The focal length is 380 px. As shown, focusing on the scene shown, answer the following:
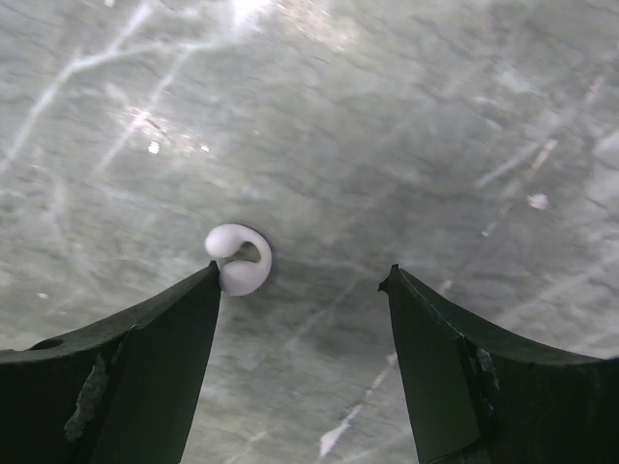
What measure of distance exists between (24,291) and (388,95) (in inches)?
6.96

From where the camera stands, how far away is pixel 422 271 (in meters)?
0.15

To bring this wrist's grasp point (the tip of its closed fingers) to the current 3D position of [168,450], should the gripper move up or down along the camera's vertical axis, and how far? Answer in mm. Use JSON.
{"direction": "down", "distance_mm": 39}

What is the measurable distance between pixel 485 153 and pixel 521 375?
0.10m

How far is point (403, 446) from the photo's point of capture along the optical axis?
178 mm

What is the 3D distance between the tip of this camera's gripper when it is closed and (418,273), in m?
0.04

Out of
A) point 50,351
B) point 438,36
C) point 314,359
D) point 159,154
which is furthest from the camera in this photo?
point 314,359

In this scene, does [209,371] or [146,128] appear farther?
[209,371]

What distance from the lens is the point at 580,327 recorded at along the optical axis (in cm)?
15.0

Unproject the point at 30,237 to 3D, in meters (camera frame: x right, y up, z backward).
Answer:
(-0.122, -0.003, -0.160)

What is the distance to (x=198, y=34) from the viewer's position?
12.9cm

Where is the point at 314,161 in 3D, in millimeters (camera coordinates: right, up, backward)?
(-1, 25, -139)

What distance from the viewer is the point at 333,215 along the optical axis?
0.475 ft

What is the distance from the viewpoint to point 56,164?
148mm

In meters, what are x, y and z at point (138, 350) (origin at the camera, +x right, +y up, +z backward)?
(-0.038, -0.026, -0.082)

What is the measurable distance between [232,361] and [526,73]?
16.1cm

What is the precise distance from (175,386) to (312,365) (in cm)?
7.7

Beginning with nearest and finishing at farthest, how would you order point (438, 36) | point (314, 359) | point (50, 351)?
point (50, 351) < point (438, 36) < point (314, 359)

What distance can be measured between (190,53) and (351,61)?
5.6 cm

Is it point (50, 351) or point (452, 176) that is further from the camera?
point (452, 176)

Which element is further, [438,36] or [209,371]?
[209,371]

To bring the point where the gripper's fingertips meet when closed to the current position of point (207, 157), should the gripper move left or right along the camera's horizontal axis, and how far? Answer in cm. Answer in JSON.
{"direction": "left", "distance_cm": 3.5}

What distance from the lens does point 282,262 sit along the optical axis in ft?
0.50

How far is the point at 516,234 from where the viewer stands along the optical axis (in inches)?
5.55

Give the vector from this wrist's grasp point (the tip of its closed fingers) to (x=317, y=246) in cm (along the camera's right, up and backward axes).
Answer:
(0.6, 1.2, 0.0)

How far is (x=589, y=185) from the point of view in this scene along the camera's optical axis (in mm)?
133

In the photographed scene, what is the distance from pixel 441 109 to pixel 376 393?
0.12m
